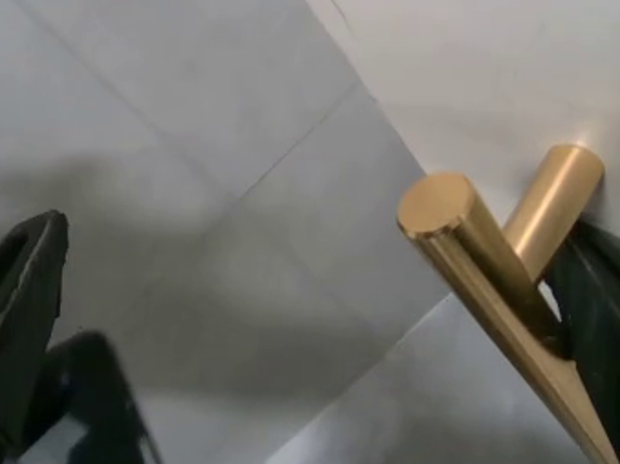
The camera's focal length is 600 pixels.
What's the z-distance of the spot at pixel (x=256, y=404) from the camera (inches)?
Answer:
33.9 inches.
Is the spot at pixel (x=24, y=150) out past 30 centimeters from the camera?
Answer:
Yes.
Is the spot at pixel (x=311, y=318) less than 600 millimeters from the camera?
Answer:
No.
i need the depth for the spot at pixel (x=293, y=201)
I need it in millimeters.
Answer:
701 millimeters.
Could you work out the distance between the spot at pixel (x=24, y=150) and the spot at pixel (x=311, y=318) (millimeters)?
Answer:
418 millimeters.
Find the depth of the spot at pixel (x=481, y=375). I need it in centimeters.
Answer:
83.4 centimeters.
